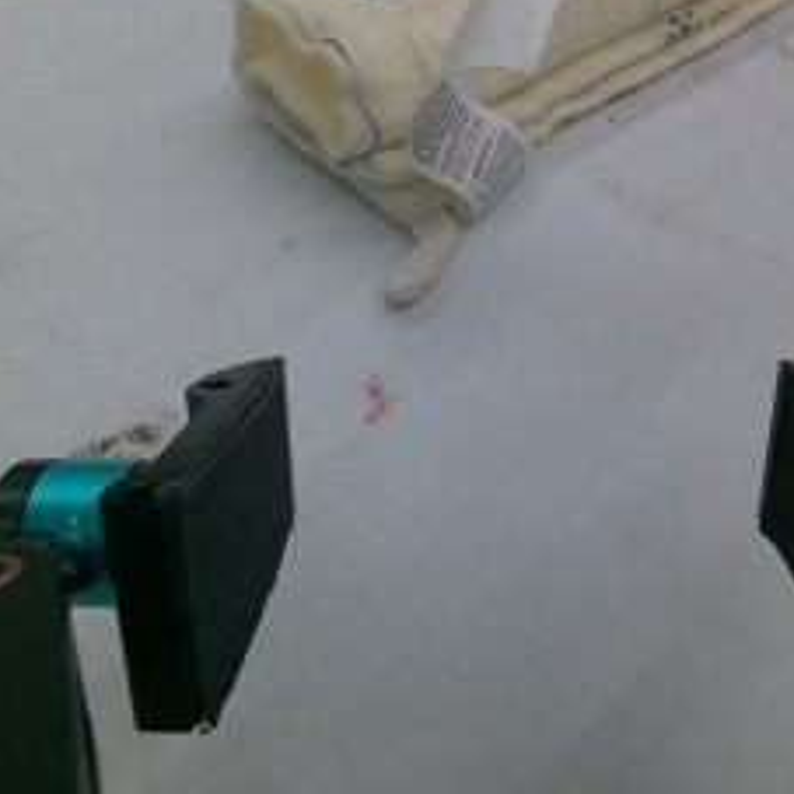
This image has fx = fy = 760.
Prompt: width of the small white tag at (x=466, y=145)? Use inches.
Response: 0.8 in.

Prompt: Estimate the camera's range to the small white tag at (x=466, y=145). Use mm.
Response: 180 mm.

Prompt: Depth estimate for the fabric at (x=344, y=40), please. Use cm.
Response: 18.3 cm.

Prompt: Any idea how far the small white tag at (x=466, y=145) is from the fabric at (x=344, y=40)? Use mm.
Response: 40 mm.

